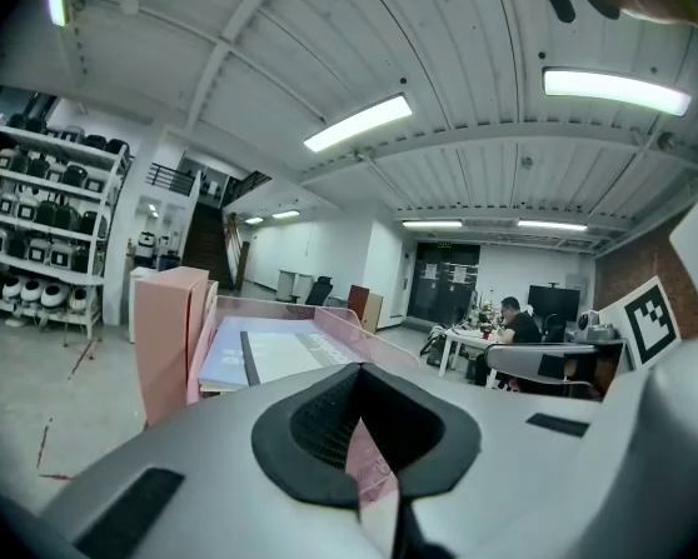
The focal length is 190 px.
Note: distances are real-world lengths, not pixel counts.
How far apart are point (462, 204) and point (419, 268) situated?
2.429 meters

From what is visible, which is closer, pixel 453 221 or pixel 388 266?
pixel 453 221

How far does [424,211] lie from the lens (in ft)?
11.682

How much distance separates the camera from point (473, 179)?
7.270 feet

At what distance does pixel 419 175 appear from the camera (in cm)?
252.3

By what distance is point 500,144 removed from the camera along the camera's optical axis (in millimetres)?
1431

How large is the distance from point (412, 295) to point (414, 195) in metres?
2.988

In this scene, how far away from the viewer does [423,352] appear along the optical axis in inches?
123.94

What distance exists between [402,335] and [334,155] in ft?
12.551

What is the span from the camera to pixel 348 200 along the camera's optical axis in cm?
399.0

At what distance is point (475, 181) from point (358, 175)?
187.2 cm

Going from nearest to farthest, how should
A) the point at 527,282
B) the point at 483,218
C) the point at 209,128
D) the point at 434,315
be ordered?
the point at 209,128 → the point at 483,218 → the point at 527,282 → the point at 434,315

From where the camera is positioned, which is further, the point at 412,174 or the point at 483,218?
the point at 483,218

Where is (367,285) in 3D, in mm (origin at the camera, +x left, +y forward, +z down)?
(-357, 3698, 125)

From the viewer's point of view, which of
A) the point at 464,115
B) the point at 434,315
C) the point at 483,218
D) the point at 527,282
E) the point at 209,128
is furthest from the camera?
the point at 434,315

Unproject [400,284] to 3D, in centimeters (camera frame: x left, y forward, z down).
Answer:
(-138.5, 491.6, 14.0)

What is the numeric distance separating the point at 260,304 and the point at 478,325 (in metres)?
2.883

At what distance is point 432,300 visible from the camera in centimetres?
493.9

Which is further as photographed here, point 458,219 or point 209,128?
point 458,219

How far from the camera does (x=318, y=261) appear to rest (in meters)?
4.290

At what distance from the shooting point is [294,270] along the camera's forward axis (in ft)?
15.495

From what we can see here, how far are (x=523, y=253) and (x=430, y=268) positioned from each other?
2459 mm

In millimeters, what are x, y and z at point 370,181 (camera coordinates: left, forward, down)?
(-370, 3023, -1699)
